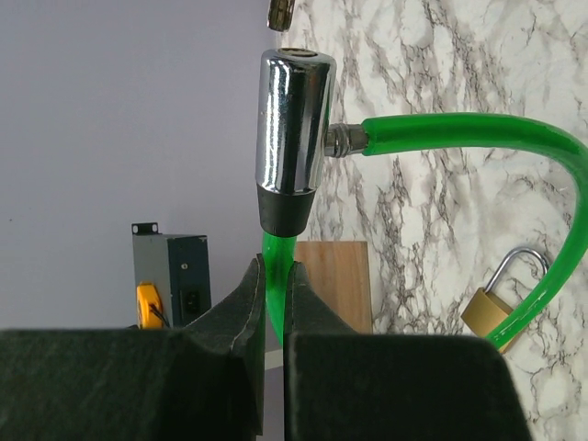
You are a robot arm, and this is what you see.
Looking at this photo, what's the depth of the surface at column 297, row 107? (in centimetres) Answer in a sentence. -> Looking through the camera, the surface at column 297, row 107 is about 9.9 centimetres away.
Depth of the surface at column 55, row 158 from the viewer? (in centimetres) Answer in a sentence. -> From the viewpoint of this photo, the surface at column 55, row 158 is 58.7 centimetres away.
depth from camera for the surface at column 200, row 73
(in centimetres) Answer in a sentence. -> The camera sees the surface at column 200, row 73 at a depth of 71.8 centimetres.
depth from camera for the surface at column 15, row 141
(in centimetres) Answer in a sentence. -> From the lens, the surface at column 15, row 141 is about 56.3 centimetres away.
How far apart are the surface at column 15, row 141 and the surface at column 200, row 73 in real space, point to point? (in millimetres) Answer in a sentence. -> The surface at column 15, row 141 and the surface at column 200, row 73 are 344 millimetres apart.
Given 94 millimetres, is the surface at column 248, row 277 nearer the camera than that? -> No
